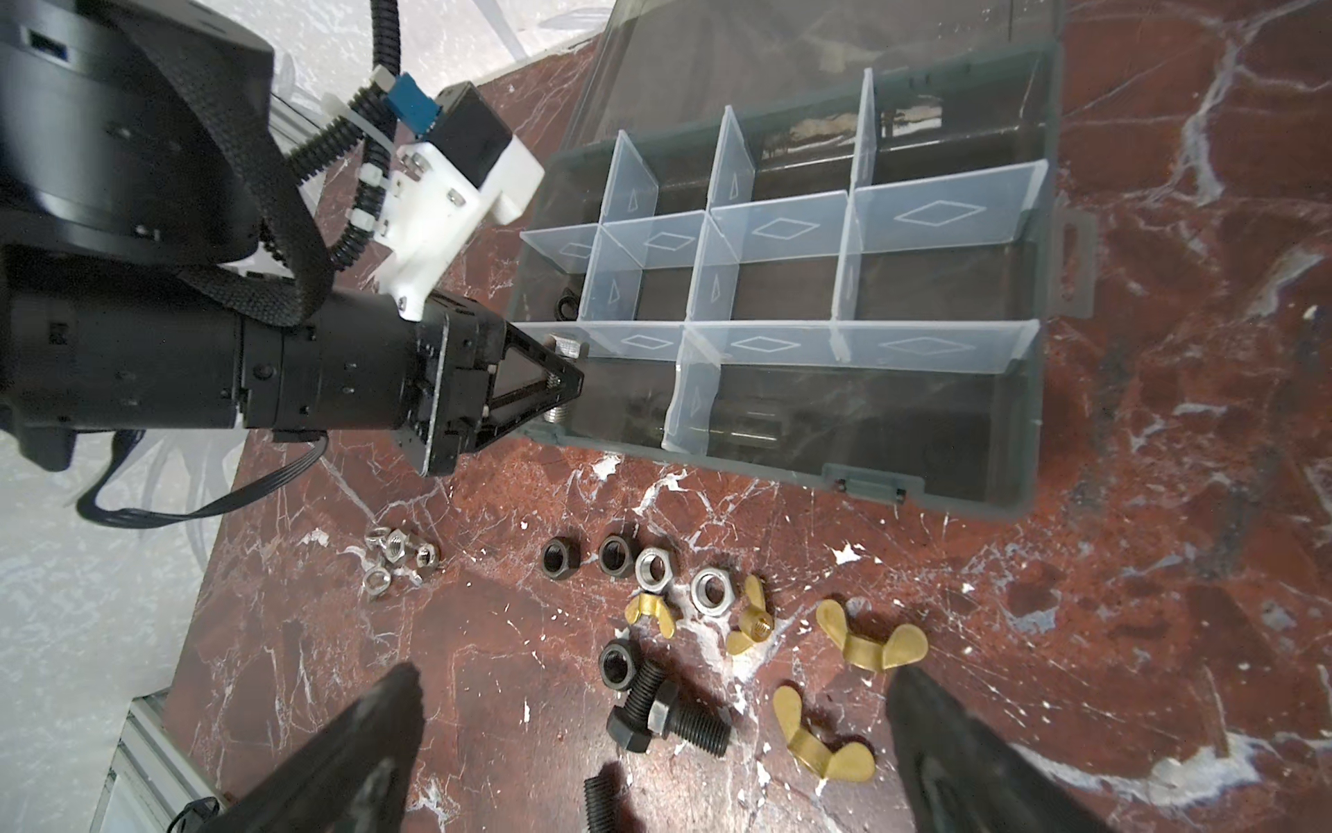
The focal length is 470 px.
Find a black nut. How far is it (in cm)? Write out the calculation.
Position in the image: (621, 657)
Edges: (609, 687), (629, 640)
Size in pixels = √((629 − 609)² + (687 − 640)²) = 51 px
True size ≈ 2.9 cm
Depth = focal length × true size ÷ size in pixels = 470 × 2.9 ÷ 51 = 26.7 cm
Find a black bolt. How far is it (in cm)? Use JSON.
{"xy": [599, 791], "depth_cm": 26.0}
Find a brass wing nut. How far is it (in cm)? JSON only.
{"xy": [871, 654], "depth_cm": 21.1}
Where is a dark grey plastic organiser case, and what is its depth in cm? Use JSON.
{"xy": [793, 227], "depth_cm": 25.3}
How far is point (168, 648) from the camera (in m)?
0.603
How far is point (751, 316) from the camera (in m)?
0.292
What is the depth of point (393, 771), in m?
0.084
